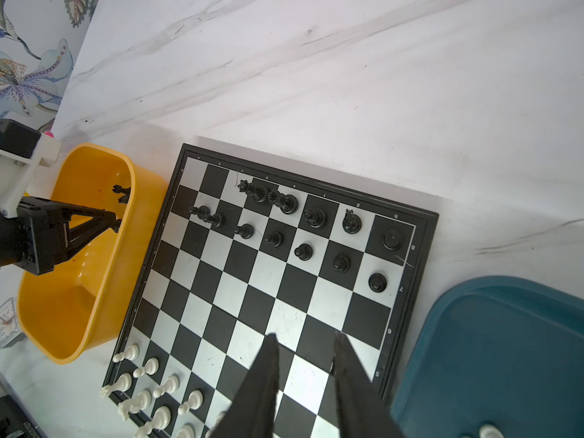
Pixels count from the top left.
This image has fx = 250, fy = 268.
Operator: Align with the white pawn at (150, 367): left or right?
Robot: Left
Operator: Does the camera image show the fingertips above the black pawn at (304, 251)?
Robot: No
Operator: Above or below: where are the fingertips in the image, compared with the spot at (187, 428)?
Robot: Above
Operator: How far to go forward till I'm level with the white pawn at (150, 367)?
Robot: 11.6 centimetres
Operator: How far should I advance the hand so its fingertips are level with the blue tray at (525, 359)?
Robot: 5.7 centimetres
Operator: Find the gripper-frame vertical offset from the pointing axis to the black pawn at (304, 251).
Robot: 5.2 centimetres down
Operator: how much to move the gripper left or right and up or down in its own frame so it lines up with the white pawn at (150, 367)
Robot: 17.4 centimetres to the left, then 19.5 centimetres down
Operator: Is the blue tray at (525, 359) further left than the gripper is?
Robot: No
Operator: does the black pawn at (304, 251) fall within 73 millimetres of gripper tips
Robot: No
